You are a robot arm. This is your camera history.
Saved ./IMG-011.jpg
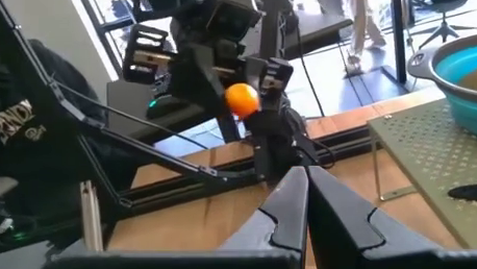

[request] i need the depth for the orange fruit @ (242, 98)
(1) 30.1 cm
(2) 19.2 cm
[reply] (1)
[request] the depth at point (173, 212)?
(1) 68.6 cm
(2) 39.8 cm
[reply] (1)
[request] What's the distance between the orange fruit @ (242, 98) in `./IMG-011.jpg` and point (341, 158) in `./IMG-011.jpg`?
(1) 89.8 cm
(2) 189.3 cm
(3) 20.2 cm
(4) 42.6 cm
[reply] (4)
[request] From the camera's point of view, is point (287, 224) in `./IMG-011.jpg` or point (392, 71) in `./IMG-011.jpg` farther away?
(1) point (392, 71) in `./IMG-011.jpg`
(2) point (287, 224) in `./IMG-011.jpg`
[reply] (1)
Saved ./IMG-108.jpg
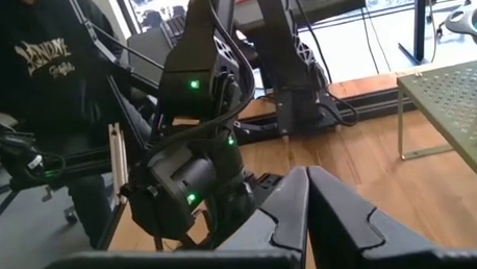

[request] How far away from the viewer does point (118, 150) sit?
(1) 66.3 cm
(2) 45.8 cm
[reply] (1)
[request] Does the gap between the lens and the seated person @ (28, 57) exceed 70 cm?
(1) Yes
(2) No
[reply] (1)
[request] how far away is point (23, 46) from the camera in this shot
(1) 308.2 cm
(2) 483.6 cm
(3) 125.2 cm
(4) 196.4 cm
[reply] (3)
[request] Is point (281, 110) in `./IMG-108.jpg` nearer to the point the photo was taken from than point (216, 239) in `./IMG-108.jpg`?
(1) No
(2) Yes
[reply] (1)
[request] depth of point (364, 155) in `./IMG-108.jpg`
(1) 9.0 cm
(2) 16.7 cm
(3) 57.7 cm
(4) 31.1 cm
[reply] (3)
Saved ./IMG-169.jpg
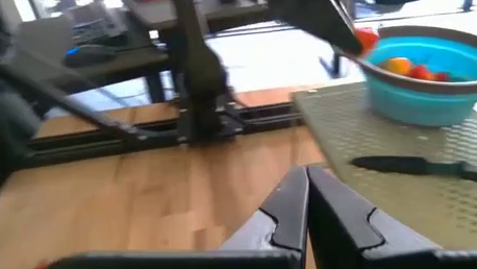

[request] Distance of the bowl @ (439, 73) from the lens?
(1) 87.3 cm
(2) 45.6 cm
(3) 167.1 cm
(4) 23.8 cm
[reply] (2)
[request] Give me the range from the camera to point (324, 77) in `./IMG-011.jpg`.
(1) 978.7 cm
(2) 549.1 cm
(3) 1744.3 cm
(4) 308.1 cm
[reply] (4)
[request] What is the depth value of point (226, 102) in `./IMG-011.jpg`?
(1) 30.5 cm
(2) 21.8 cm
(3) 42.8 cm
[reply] (1)
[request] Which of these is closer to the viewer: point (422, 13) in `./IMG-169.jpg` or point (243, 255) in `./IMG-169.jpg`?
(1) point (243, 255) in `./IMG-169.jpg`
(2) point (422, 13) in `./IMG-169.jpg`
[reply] (1)
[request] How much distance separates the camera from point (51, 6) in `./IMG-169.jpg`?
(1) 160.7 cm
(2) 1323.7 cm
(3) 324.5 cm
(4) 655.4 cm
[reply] (3)
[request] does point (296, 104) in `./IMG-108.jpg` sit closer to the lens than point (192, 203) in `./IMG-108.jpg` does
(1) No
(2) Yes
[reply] (1)
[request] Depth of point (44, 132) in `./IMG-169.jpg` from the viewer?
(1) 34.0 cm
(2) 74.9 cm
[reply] (2)
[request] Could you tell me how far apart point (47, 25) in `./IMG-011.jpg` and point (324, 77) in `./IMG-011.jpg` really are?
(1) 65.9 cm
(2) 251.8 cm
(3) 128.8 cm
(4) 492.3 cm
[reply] (2)
